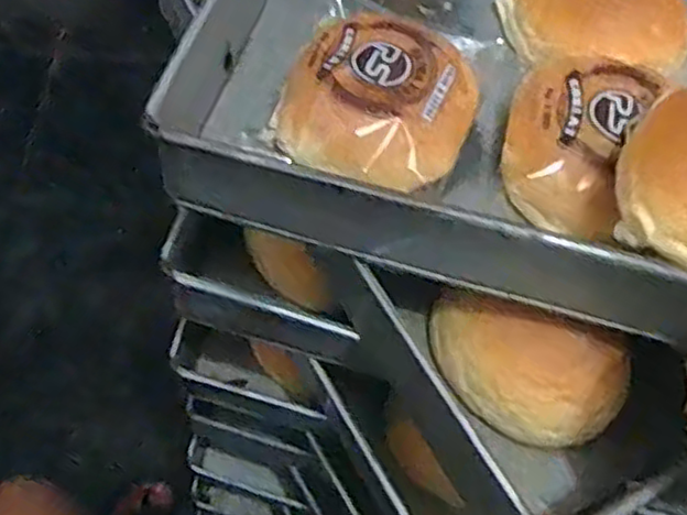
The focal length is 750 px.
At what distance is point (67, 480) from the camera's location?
1085 millimetres

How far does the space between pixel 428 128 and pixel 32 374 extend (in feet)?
3.275

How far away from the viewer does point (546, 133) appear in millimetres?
363

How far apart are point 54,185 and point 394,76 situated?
1085 millimetres

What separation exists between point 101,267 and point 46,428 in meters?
0.267

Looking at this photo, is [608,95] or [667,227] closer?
[667,227]

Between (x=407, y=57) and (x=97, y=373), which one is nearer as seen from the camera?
(x=407, y=57)

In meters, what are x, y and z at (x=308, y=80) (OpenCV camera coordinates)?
(-0.017, -0.086, 0.358)

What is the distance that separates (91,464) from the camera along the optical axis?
109.1 centimetres

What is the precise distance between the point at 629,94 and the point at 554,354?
13.3 centimetres

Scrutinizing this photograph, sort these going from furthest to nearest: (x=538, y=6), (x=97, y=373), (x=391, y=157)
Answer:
(x=97, y=373)
(x=538, y=6)
(x=391, y=157)

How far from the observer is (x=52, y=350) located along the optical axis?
1.179 metres

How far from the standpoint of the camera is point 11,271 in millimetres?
1258

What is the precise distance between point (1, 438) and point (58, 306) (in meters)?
0.219

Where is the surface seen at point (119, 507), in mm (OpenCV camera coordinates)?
(-321, 355, 1077)

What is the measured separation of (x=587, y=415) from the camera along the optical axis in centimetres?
36.9

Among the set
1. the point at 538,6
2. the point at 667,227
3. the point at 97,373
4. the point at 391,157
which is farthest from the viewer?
the point at 97,373

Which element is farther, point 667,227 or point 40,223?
point 40,223

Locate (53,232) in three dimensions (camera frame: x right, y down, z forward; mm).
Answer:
(-506, -44, 1276)

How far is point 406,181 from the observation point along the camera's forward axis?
0.348m

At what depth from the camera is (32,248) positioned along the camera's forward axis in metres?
1.272

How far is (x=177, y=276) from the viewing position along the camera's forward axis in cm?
40.2

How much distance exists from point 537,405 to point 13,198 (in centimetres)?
117.0
